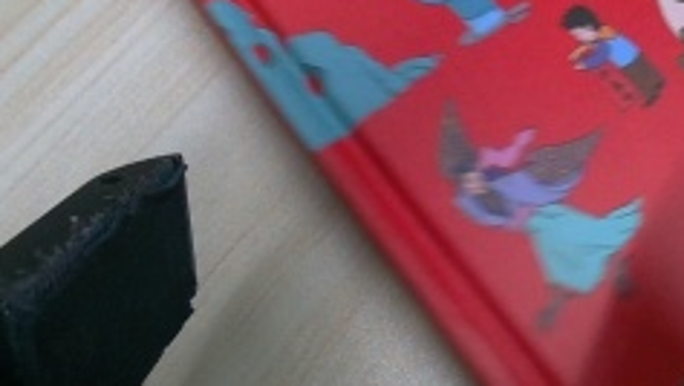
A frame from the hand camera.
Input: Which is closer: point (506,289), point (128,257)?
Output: Point (128,257)
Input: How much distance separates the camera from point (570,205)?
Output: 107 mm
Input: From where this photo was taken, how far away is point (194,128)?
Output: 125 mm
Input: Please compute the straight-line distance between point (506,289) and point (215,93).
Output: 68 mm
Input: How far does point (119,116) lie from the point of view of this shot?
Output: 126 mm
